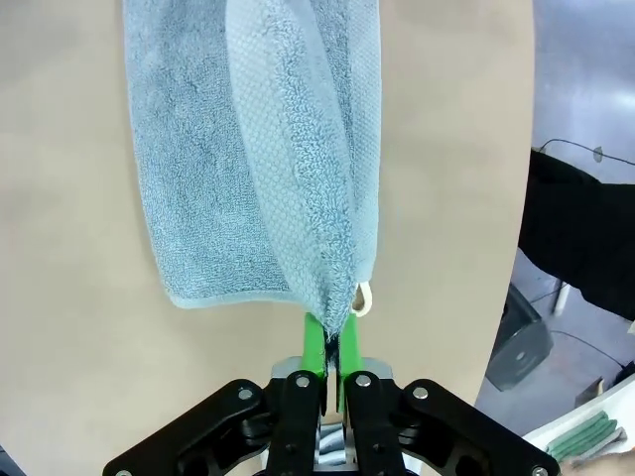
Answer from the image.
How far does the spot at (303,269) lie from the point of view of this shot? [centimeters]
Looking through the camera, the spot at (303,269) is about 13.8 cm away.
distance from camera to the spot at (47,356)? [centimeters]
Looking through the camera, the spot at (47,356) is about 23.4 cm away.
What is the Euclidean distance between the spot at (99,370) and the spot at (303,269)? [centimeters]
The direct distance between the spot at (99,370) and the spot at (303,269) works out to 22.9 cm.
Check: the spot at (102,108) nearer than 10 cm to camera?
nope
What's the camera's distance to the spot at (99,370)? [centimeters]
From the lens, the spot at (99,370) is about 24.8 cm away.
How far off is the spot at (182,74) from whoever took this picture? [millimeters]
The distance between the lens and the spot at (182,74) is 177 mm.
